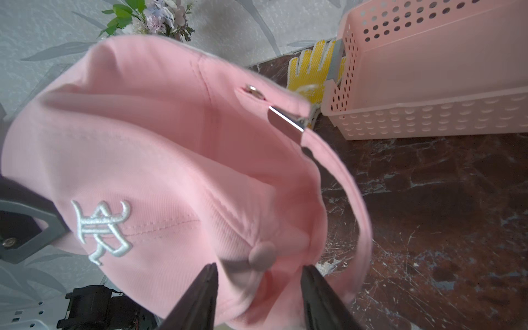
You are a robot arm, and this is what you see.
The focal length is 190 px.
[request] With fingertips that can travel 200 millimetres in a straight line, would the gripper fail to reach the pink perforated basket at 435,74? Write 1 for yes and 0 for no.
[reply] 1
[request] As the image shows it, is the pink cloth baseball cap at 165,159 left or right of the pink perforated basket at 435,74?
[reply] left
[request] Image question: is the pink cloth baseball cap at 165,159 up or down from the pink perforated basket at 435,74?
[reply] down
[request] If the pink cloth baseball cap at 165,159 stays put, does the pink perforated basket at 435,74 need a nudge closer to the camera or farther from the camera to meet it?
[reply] closer
